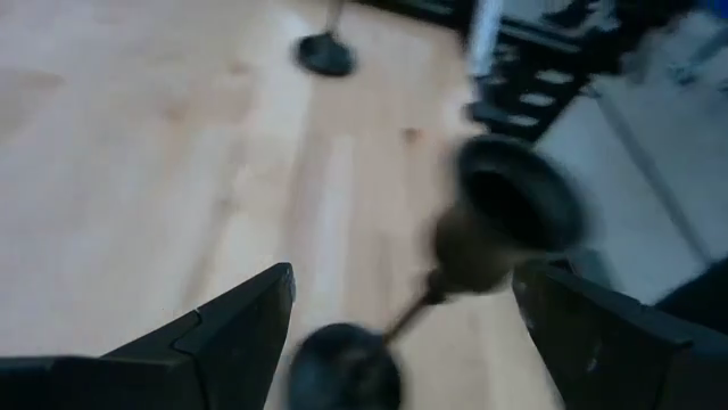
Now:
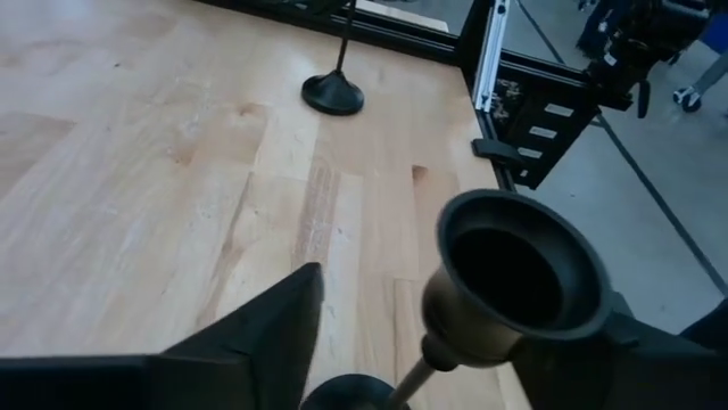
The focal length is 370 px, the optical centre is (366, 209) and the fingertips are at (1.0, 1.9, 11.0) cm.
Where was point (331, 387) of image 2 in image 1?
[320, 334]
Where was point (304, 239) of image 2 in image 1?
[296, 197]
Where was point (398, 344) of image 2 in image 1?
[384, 295]
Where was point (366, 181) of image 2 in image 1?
[359, 143]
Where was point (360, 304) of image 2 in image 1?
[349, 258]
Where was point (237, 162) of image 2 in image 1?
[229, 121]
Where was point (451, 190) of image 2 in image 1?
[443, 153]
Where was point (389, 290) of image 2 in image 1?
[377, 245]
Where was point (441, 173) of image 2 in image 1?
[434, 137]
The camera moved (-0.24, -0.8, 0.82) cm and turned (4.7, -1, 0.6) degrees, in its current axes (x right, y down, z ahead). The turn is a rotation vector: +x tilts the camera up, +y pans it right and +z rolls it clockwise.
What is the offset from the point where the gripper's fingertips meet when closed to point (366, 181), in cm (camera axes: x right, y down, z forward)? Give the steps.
Same point in image 1: (359, 143)
Lens distortion: small
With the camera's turn undone = (359, 143) rotated by (-4.7, 1, -0.6) degrees = (365, 174)
Disparity in y = 174 − 181 = -7 px, too small to triangulate
Estimated depth ≈ 32.8 cm
Right of the camera = (x − centre x) × depth ÷ focal length = (366 − 366) × 32.8 ÷ 370 = 0.0 cm
Down from the camera = (y − centre y) × depth ÷ focal length = (181 − 209) × 32.8 ÷ 370 = -2.5 cm
Offset = (right, down, depth) − fingertips = (0.0, -2.5, 32.8) − (1.0, 1.9, 11.0) = (-1.0, -4.4, 21.8) cm
Between the fingers? no
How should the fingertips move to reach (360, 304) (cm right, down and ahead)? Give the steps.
Same point in image 1: (349, 258)
Lens distortion: small
With the camera's turn undone = (349, 258) rotated by (-4.7, 1, -0.6) degrees = (356, 289)
Disparity in y = 289 − 304 = -15 px
Pixels from centre = 289 − 209 = 80 px
Depth = (focal length × move down − pixels from centre × move ahead) ÷ disparity = (370 × (-0.8) − 80 × 0.82) ÷ (-15) = (-296 − 65.6) ÷ (-15) = -361.6 ÷ (-15) = 24.1 cm
Right of the camera = (x − centre x) × depth ÷ focal length = (360 − 366) × 24.1 ÷ 370 = -0.4 cm
Down from the camera = (y − centre y) × depth ÷ focal length = (304 − 209) × 24.1 ÷ 370 = 6.2 cm
Offset = (right, down, depth) − fingertips = (-0.4, 6.2, 24.1) − (1.0, 1.9, 11.0) = (-1.4, 4.3, 13.1) cm
Between the fingers? no
